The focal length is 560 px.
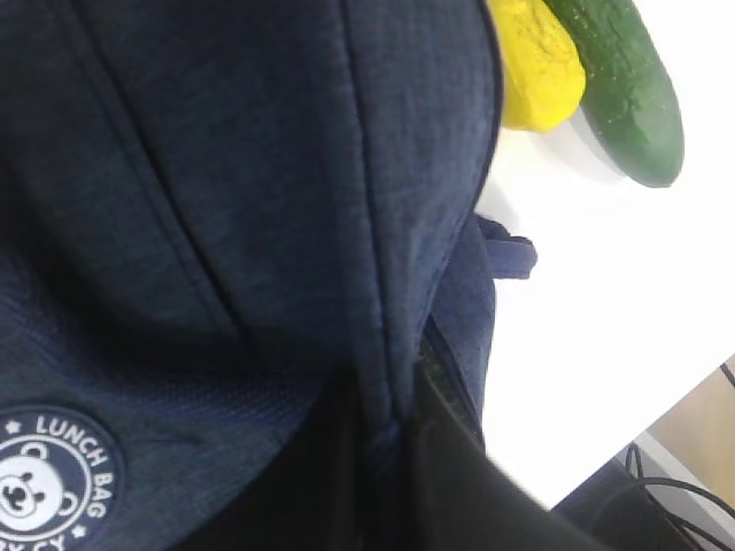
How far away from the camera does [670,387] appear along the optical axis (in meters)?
0.32

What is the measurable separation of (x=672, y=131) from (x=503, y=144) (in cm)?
8.1

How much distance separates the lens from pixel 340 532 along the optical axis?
0.211 ft

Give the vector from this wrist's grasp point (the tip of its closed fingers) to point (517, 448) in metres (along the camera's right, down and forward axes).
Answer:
(0.076, 0.065, 0.178)

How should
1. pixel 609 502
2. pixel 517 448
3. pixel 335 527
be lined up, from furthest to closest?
pixel 609 502 → pixel 517 448 → pixel 335 527

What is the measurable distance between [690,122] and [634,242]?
0.07 metres

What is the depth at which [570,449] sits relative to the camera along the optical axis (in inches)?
12.14

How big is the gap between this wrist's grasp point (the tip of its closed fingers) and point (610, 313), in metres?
0.23

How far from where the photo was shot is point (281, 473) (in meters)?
0.08

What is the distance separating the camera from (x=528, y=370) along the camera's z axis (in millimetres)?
296

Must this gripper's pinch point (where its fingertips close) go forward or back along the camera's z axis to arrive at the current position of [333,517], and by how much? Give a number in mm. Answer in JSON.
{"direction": "back", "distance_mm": 53}

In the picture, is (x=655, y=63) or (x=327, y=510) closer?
(x=327, y=510)

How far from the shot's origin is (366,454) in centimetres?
8.9

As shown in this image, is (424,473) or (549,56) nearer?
(424,473)

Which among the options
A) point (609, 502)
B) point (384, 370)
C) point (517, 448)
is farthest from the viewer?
point (609, 502)

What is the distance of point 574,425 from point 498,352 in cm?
6.3

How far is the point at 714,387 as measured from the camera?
119.3 centimetres

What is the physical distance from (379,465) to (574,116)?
0.25 metres

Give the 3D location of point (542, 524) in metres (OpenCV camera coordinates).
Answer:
(0.020, 0.031, 0.065)

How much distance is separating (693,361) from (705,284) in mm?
44

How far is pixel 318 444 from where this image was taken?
85mm

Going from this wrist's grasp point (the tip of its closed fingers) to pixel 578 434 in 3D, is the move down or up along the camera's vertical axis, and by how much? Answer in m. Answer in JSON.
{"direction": "down", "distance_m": 0.061}

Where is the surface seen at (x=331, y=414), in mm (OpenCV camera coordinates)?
(-6, 26, 94)

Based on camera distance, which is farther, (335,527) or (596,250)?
(596,250)

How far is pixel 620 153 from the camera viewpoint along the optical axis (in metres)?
0.28

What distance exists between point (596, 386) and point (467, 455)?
25.5 cm

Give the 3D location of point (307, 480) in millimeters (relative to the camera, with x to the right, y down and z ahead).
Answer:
(-8, 30, 76)
